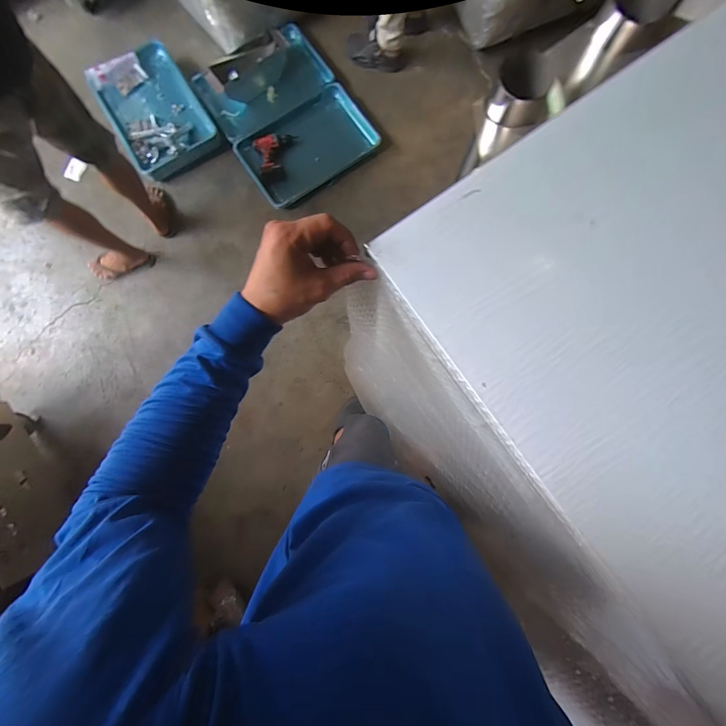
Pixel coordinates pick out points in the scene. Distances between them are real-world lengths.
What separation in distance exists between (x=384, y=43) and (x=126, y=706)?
82.33 inches

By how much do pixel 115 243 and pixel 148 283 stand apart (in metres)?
0.213

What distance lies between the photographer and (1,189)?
2.956ft

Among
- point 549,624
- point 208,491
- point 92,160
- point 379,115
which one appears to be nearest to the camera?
point 549,624

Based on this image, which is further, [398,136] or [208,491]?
[398,136]

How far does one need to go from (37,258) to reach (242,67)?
125.2 centimetres

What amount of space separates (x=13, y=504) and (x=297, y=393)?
99.7cm

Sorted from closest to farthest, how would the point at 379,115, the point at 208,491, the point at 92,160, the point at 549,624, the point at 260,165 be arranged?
the point at 549,624 → the point at 92,160 → the point at 208,491 → the point at 260,165 → the point at 379,115

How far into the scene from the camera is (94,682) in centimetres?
13.0

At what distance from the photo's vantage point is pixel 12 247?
140.9 cm

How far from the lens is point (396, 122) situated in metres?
1.649

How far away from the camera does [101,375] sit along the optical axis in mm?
1373

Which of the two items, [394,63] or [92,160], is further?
[394,63]

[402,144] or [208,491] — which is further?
[402,144]

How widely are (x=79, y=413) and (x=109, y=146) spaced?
1017 mm

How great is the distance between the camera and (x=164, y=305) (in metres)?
1.423

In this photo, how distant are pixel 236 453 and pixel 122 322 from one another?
75.5cm

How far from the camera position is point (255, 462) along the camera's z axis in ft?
4.419

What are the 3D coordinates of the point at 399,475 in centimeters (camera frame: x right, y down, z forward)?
(5.9, 18.4, 53.3)

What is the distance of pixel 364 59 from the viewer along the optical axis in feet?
5.002

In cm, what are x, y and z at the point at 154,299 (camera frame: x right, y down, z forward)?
(-90.8, -27.5, 141.5)

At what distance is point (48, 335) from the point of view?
1383 millimetres

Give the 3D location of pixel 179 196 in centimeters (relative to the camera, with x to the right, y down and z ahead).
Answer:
(-84.6, -76.5, 149.6)
